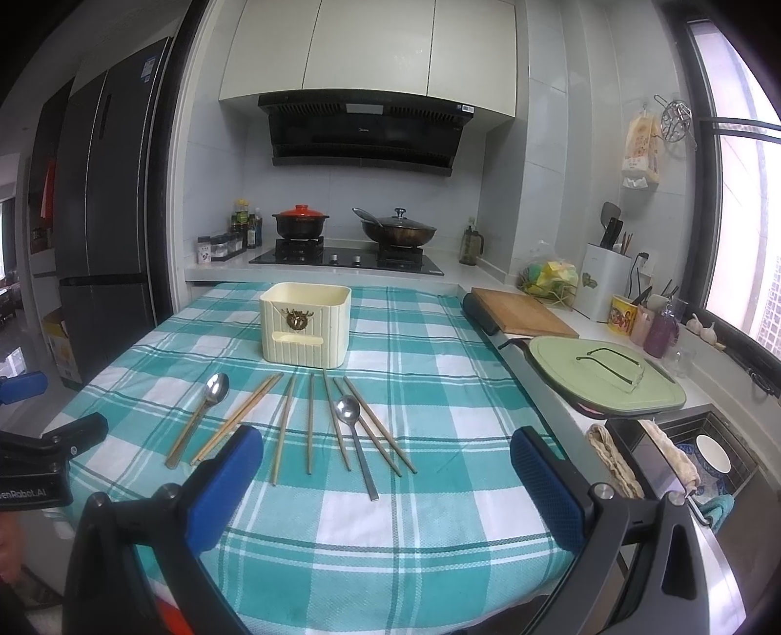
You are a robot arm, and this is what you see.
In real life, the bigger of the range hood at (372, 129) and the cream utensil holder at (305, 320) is the range hood.
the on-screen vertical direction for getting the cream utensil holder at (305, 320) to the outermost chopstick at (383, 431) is down
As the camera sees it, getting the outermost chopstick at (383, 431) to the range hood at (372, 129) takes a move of 5 centimetres to the left, 107 centimetres up and 70 centimetres forward.
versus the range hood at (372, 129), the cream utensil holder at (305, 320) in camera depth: closer
